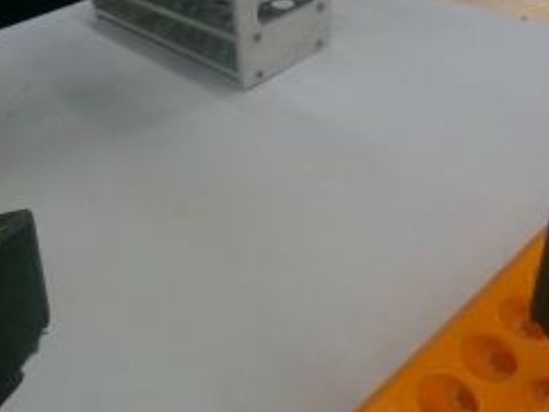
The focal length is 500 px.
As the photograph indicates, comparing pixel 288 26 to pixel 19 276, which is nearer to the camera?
pixel 19 276

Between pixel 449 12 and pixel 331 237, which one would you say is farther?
pixel 449 12

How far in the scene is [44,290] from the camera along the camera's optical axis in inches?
3.31

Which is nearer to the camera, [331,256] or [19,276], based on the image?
[19,276]

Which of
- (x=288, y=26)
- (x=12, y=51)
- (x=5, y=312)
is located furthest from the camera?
(x=12, y=51)

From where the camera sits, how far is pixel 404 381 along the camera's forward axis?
16.0 centimetres

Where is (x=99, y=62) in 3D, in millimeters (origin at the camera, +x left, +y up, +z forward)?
(160, 130, 449)

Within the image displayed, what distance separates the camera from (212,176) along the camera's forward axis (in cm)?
32.1

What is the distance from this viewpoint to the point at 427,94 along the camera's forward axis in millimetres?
374

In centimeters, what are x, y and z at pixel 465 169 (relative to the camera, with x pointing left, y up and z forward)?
(-11.7, 2.2, 30.9)

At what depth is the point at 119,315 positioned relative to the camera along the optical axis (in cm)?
24.5

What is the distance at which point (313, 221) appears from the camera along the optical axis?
0.285 m

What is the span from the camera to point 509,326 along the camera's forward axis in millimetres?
175

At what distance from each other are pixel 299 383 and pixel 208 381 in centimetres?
4.0

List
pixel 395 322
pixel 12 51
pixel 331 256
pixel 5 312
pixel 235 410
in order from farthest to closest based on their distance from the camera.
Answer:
pixel 12 51, pixel 331 256, pixel 395 322, pixel 235 410, pixel 5 312

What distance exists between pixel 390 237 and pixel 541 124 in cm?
14.9

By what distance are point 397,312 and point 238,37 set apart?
234 millimetres

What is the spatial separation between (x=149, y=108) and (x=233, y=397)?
9.94 inches

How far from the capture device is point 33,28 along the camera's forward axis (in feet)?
1.697

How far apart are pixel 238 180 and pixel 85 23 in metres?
0.318

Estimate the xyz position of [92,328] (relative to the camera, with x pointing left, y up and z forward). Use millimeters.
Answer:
(91, -62, 240)

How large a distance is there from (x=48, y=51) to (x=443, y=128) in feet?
1.216

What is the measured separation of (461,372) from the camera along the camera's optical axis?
16.0 centimetres
